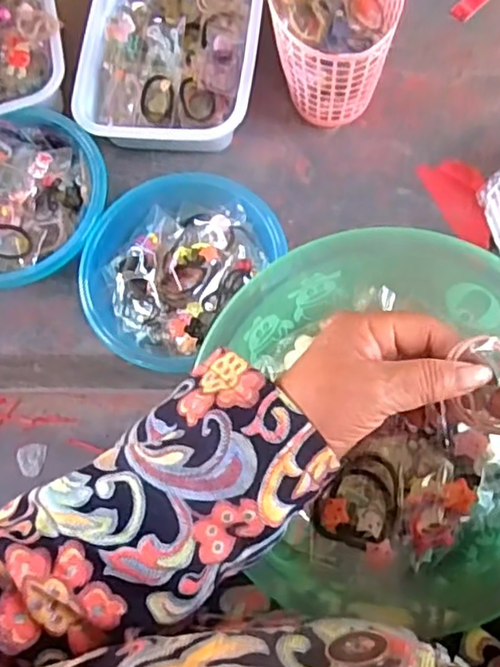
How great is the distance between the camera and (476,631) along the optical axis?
0.339 metres

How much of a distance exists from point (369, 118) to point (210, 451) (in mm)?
613

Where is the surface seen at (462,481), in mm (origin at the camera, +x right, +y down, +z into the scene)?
(131, 92, 383)

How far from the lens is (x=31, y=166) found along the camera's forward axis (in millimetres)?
737

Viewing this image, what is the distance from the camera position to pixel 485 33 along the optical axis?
81.8 centimetres

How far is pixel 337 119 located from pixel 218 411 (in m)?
0.558

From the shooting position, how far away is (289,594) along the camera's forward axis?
0.359 meters

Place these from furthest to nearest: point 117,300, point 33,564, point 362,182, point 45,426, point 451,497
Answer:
point 45,426, point 362,182, point 117,300, point 451,497, point 33,564

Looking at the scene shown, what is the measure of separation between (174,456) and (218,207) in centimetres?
46.0

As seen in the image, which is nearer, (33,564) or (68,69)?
(33,564)

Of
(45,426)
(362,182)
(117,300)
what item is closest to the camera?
(117,300)

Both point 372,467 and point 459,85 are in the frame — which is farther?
point 459,85

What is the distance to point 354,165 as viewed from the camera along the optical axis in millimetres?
781

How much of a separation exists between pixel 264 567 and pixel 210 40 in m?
0.646

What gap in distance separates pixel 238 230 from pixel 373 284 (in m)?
0.314

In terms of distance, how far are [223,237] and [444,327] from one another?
0.421m

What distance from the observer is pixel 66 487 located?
31.6cm

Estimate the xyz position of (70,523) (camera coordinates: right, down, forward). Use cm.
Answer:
(-8.6, 9.2, 29.9)

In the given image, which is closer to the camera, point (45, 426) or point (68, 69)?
point (68, 69)

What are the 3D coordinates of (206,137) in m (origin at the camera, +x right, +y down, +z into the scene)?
(-0.052, -0.235, 0.766)

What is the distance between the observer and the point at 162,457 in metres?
0.306

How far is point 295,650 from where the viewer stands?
0.781 feet

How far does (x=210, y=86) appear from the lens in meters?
0.766
